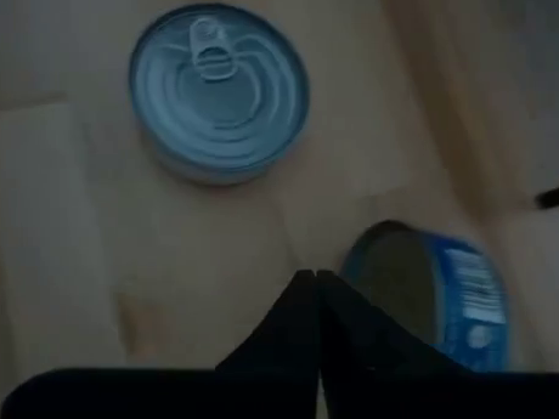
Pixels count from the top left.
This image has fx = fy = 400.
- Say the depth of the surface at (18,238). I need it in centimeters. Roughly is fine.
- 18 cm
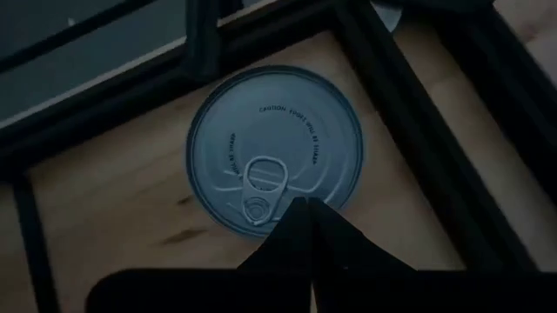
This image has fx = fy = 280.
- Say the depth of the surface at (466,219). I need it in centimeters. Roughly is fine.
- 14 cm
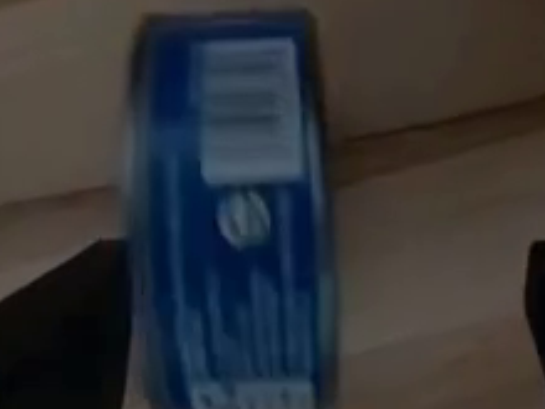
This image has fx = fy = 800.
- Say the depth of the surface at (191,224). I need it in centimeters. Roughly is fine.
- 12 cm
